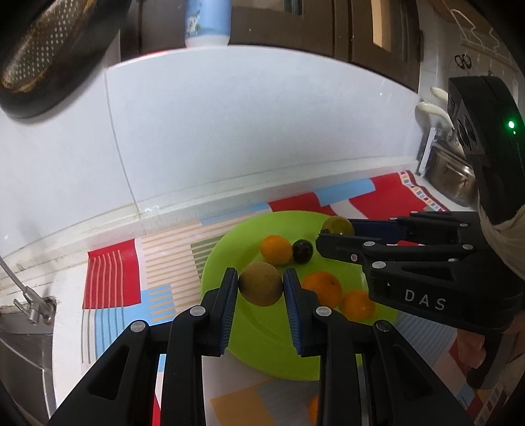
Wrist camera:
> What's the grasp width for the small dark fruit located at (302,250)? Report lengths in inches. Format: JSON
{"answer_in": 1.0}
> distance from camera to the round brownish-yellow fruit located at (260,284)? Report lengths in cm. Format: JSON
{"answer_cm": 10.5}
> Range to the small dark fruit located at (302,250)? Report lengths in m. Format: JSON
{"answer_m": 0.222}
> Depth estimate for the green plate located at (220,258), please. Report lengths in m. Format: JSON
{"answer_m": 0.221}
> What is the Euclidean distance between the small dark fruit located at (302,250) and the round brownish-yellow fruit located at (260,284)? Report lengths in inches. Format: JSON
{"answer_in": 4.9}
